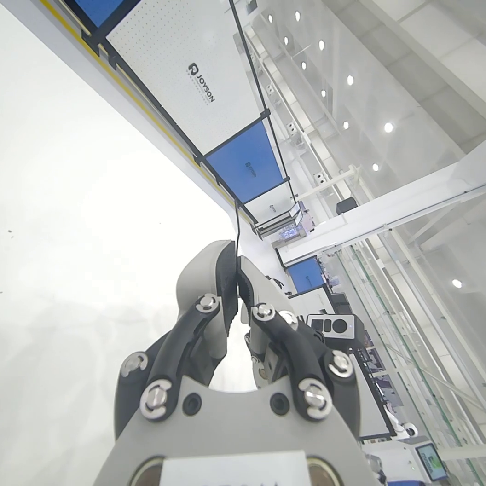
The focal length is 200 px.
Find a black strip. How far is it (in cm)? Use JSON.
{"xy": [264, 113], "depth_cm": 180.0}
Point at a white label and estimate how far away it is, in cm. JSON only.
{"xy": [277, 468], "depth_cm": 4.7}
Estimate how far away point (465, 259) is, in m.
3.116
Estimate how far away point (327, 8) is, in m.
3.555
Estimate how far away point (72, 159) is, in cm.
23.2
